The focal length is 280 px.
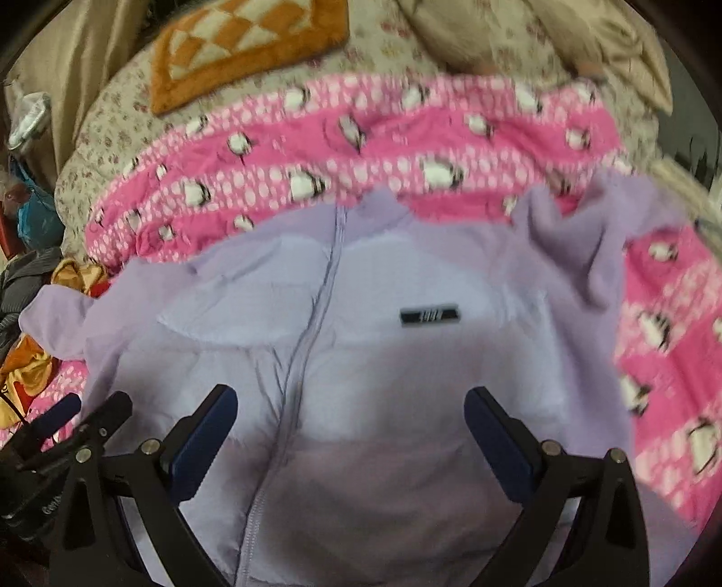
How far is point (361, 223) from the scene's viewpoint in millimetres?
306

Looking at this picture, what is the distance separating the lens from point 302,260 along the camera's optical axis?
279 millimetres

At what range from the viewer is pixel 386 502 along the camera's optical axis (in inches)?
3.72

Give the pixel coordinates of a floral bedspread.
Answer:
(113, 131)

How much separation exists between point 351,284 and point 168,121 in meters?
0.509

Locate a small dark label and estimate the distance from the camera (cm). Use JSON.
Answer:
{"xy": [430, 313], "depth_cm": 19.8}

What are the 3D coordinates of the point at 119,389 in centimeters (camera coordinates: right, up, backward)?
(-19.1, -6.7, -16.4)

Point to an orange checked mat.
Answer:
(243, 40)

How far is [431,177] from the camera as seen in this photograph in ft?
1.036

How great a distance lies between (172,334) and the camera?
0.210 metres

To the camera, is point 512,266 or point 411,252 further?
point 411,252

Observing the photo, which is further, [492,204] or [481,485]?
[492,204]

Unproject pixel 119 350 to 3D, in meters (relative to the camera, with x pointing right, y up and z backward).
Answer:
(-0.214, -0.039, -0.190)

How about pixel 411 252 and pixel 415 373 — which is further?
pixel 411 252

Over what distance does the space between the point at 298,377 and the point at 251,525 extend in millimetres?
94

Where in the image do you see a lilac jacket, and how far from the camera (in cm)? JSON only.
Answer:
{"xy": [361, 325], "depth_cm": 19.7}

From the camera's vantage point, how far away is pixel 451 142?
302mm

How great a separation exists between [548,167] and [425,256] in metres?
0.245

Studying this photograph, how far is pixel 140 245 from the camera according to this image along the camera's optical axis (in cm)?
40.7

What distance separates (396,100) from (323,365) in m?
0.356

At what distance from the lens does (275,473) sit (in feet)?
0.381
